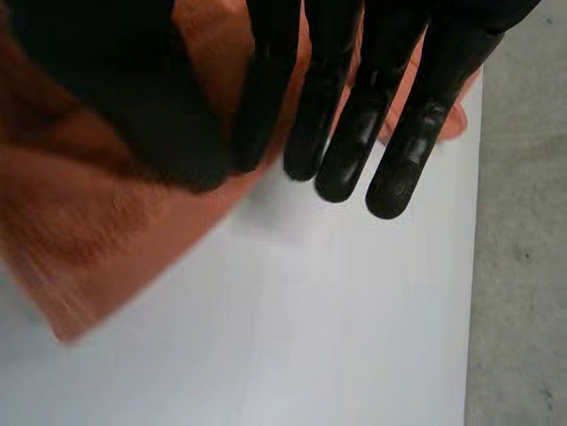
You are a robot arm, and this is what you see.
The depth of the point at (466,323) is 22.6 inches.
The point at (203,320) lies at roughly 6.2 inches from the camera.
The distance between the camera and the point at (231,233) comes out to 6.7 inches.
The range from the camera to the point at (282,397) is 8.0 inches.
